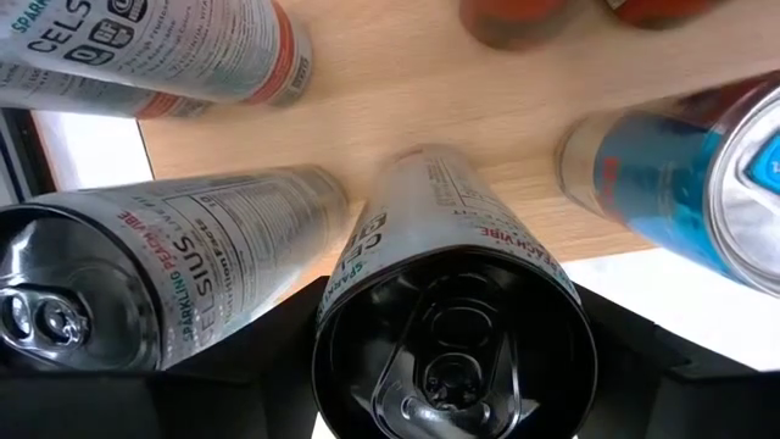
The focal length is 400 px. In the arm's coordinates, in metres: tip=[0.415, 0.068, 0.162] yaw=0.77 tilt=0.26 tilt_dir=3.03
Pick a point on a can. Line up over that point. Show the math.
Can: at (453, 329)
Where the gripper would land: (429, 292)
Gap right in the picture ≈ 0.008 m
Gap up in the picture ≈ 0.004 m
Picture right, in the arm's axes = (cos(yaw), sin(yaw)) = (cos(0.77), sin(0.77)) = (0.718, 0.696)
Picture up, in the arm's axes = (-sin(yaw), cos(yaw)) = (-0.696, 0.718)
Move = gap right × picture right + gap up × picture up = 0.008 × (0.718, 0.696) + 0.004 × (-0.696, 0.718) = (0.003, 0.008) m
Target = tip + move = (0.415, 0.068) + (0.003, 0.008) = (0.418, 0.076) m
Length of the move = √(0.003² + 0.008²) = 0.009 m
Lined up before the move (within 0.02 m)? 0.009 < 0.02, so yes
